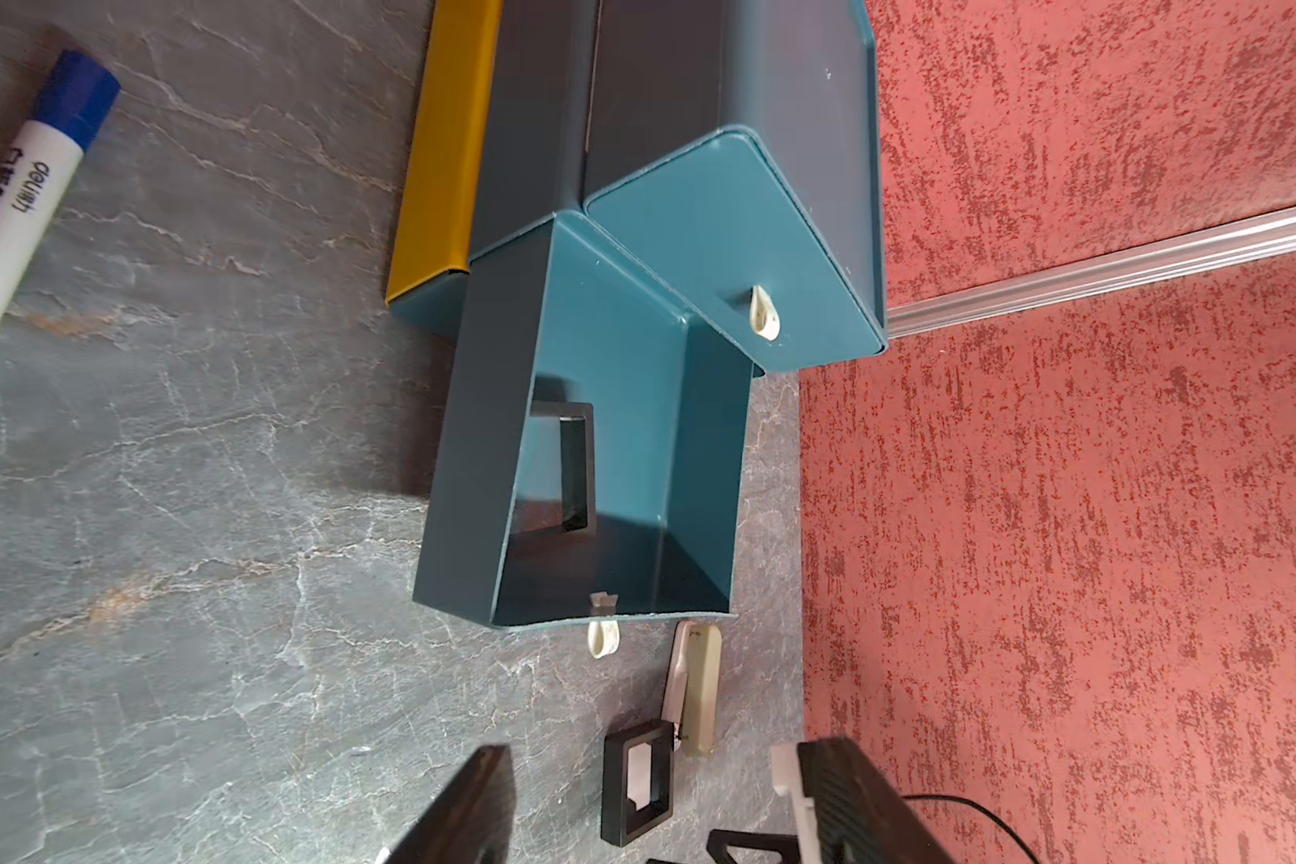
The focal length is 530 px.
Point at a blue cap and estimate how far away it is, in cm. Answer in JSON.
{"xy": [77, 96], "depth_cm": 19.4}
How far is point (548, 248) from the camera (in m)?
0.21
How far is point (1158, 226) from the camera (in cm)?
60.0
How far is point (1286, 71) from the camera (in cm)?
40.8
